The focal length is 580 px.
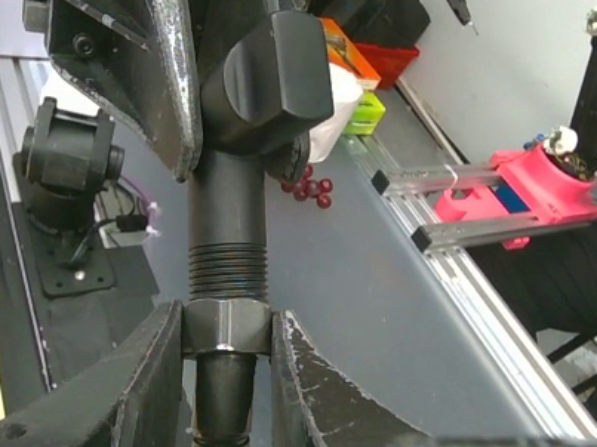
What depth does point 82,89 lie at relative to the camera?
0.551 ft

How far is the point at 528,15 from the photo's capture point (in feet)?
7.857

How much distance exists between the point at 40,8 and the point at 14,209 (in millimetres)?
470

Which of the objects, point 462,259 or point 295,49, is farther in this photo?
point 462,259

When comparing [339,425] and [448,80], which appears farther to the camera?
[448,80]

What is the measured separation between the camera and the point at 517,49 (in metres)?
2.443

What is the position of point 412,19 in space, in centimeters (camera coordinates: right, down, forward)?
(53.1, -95.7, 274.0)

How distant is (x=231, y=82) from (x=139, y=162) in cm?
61.5

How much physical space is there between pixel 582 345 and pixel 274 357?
1.223m

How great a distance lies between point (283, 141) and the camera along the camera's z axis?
12.8 cm

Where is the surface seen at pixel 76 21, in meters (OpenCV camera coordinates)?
(-0.068, -0.062, 0.172)

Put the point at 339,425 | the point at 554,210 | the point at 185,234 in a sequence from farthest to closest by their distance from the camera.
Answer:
the point at 554,210
the point at 185,234
the point at 339,425

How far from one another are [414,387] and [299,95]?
1.893 feet

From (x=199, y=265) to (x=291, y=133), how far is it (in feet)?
0.125

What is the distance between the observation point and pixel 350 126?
0.916 meters

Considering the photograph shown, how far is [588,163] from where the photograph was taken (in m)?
0.962

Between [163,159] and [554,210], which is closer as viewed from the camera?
[163,159]

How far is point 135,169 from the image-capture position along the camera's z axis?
696 millimetres

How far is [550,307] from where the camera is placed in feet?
3.427

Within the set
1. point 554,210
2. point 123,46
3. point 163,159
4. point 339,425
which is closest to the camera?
point 339,425

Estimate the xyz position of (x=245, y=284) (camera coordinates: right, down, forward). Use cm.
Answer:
(-1.3, 1.4, 13.4)

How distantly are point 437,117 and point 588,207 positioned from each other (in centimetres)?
189.3

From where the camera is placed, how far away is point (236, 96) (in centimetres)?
12.2
